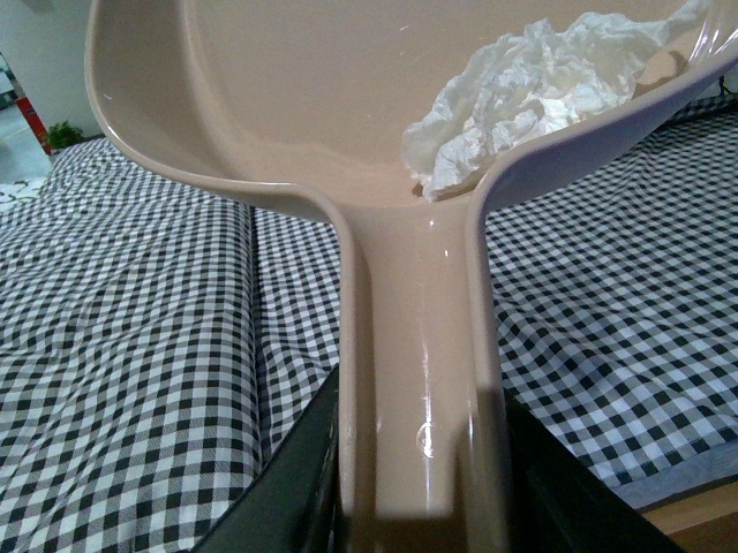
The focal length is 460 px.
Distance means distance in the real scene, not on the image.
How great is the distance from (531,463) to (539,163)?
0.056 m

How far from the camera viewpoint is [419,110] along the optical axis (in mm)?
175

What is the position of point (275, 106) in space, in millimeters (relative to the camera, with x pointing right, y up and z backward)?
(-40, 75, -195)

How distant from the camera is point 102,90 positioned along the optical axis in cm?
16.5

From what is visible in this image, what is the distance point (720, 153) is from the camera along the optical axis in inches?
30.75

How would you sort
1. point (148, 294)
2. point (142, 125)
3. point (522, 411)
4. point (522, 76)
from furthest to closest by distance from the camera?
1. point (148, 294)
2. point (142, 125)
3. point (522, 76)
4. point (522, 411)

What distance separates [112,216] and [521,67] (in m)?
0.859

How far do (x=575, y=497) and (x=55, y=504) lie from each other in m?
0.404

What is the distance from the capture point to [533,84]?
126 mm

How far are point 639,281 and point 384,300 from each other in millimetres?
542

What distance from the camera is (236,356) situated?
0.459 metres

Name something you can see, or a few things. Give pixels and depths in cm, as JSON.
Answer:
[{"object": "beige dustpan", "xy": [266, 82], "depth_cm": 19.8}, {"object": "trash", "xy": [543, 85], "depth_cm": 12.5}, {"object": "dustpan handle", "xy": [420, 345], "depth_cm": 8.9}]

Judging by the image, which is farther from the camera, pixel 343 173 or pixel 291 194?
pixel 343 173

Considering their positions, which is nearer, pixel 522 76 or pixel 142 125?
pixel 522 76

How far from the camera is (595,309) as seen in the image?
1.665 feet

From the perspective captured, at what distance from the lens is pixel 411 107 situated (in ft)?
0.581

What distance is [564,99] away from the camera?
12.1 cm

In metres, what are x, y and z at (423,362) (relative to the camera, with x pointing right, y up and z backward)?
(0.010, -0.015, -0.087)
